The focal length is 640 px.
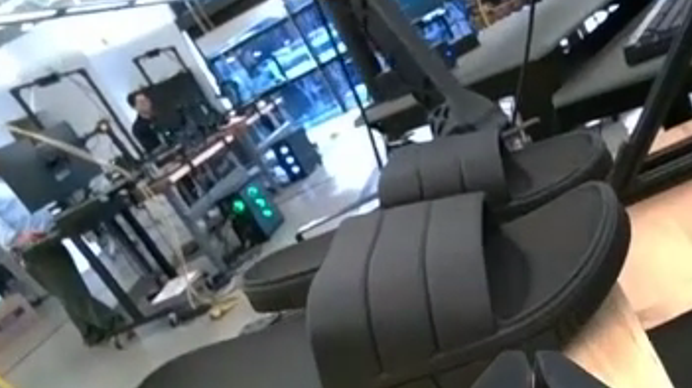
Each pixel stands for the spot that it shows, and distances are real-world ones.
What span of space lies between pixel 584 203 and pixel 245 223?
180.66 inches

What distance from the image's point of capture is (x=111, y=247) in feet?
14.701

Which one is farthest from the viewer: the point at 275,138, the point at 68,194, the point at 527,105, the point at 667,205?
the point at 275,138

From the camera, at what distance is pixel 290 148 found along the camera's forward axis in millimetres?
5176

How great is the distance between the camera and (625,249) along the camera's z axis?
253 millimetres

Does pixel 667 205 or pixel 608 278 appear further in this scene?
pixel 667 205

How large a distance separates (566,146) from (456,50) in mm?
974

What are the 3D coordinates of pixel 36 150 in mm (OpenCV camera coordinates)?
(-1774, -234, 4154)

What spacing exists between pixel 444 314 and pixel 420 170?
0.532 ft

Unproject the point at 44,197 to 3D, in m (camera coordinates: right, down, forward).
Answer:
(-1.734, 0.041, 4.126)

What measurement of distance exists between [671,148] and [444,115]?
0.881 feet

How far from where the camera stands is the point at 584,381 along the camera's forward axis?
84 mm

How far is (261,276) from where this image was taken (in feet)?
1.458

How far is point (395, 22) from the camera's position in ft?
2.204

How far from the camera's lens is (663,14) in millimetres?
933

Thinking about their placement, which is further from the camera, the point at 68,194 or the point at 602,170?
the point at 68,194

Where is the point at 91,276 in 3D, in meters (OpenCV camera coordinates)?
(-1.612, 0.550, 4.441)

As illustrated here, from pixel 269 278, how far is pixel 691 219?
406 millimetres

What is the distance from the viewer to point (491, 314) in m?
0.234

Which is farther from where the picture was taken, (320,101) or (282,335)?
(320,101)

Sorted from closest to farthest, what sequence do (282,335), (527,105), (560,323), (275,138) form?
(560,323), (282,335), (527,105), (275,138)

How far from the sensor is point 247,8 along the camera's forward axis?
531.9 centimetres

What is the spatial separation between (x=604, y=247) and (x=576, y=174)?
3.93 inches
